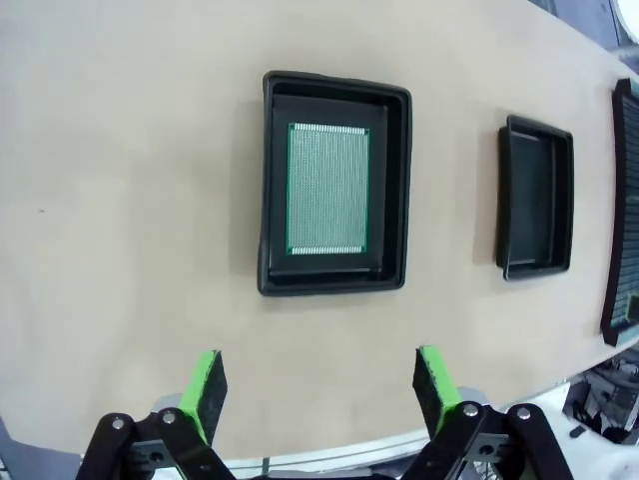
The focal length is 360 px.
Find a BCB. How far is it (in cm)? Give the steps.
Pixel: (328, 188)
Opposite edges: (326, 254), (329, 125)
Size in pixels = √((329 − 326)² + (254 − 125)²) = 129 px
Actual size ≈ 12.2 cm
Distance from the camera = focal length × actual size / size in pixels = 360 × 12.2 / 129 = 34.0 cm
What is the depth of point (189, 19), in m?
0.27
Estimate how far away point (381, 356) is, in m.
0.38
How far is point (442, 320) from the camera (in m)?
0.40
